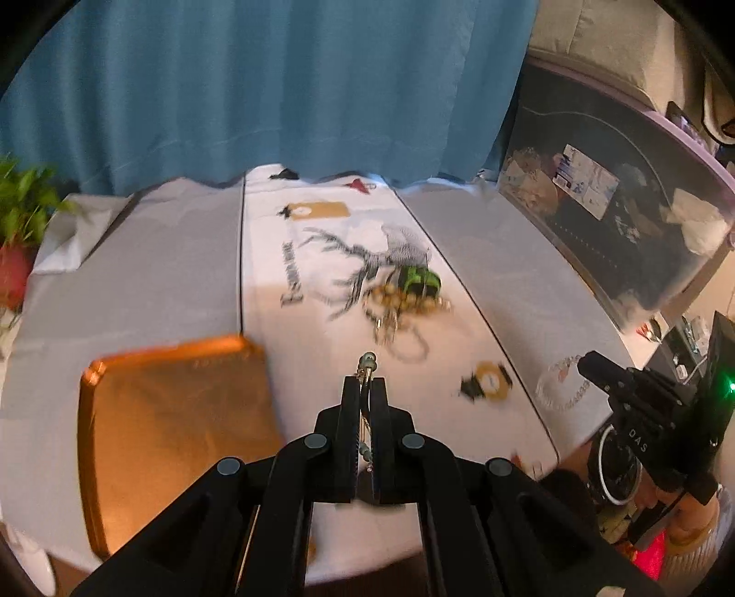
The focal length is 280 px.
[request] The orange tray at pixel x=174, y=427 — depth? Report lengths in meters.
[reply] It's roughly 0.220 meters from the lens.
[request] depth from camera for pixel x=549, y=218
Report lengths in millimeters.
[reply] Somewhere near 567 millimeters.
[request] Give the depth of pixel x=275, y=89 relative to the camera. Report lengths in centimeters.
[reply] 40.5 centimeters, roughly.
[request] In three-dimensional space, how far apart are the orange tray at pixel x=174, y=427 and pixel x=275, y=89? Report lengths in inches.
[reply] Around 22.8 inches, point to point.
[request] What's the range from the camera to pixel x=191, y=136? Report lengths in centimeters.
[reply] About 40.2 centimeters.
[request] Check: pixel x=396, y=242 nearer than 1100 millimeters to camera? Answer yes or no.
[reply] yes
